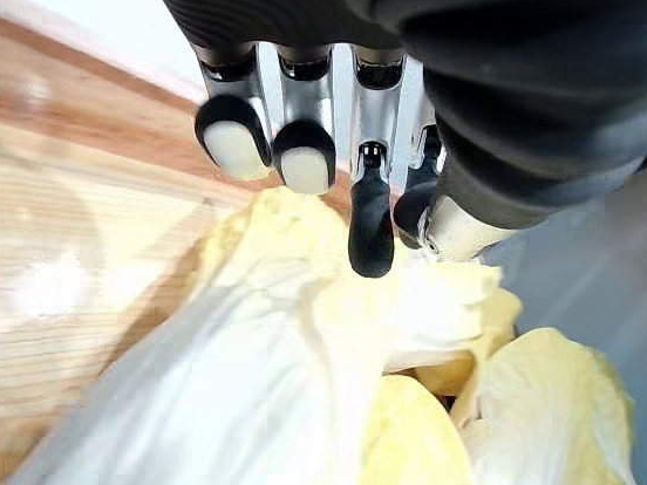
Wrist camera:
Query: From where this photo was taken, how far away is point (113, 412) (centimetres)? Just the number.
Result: 14.0
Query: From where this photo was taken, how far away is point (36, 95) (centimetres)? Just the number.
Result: 17.2
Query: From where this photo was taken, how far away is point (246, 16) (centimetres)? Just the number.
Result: 7.9
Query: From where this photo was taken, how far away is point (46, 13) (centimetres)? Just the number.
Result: 15.0
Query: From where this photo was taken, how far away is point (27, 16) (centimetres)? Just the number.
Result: 14.4
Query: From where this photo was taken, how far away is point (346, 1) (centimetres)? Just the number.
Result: 6.5
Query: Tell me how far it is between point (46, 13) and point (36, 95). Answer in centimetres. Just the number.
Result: 3.8
